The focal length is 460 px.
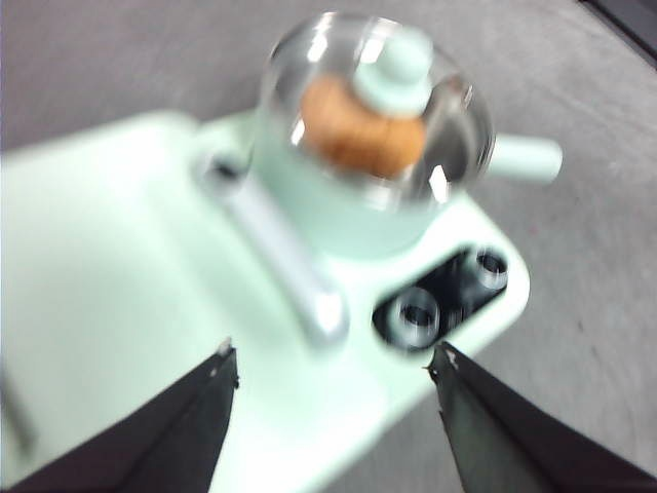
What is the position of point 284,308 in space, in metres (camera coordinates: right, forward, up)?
(-0.031, 0.279, -0.037)

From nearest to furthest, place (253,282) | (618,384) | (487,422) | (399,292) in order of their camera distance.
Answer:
(487,422), (253,282), (399,292), (618,384)

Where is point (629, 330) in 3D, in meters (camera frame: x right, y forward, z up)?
(0.290, 0.463, -0.083)

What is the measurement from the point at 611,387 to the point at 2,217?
1.597 feet

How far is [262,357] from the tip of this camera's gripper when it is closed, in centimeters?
15.0

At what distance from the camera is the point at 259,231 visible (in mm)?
259

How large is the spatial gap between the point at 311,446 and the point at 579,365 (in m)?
0.29

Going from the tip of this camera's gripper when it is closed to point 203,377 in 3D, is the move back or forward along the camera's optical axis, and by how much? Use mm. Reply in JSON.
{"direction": "back", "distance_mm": 22}

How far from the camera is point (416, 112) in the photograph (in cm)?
28.9

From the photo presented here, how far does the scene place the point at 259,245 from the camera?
260mm

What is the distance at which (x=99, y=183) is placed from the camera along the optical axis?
0.958 feet

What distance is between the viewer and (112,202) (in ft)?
0.94

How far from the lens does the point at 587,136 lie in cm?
60.4

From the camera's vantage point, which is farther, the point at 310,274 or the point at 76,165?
the point at 76,165

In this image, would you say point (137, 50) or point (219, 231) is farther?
point (137, 50)

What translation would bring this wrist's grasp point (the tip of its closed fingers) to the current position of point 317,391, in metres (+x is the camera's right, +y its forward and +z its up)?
(-0.011, 0.138, -0.052)

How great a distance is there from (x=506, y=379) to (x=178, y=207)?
0.30 meters

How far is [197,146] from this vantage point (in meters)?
0.33

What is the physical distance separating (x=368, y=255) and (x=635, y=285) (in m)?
0.34

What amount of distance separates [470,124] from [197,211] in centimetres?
19.2

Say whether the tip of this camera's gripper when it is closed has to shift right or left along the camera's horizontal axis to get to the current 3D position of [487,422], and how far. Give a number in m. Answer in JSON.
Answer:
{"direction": "right", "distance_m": 0.027}

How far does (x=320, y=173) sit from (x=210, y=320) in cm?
10.5

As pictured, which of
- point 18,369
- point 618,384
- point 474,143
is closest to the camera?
point 18,369

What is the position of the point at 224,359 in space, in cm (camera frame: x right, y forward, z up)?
(-2.7, 11.1, -2.7)

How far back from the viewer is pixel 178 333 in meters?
0.26

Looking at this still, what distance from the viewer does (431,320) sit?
325 millimetres

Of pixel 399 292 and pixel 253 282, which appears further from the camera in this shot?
pixel 399 292
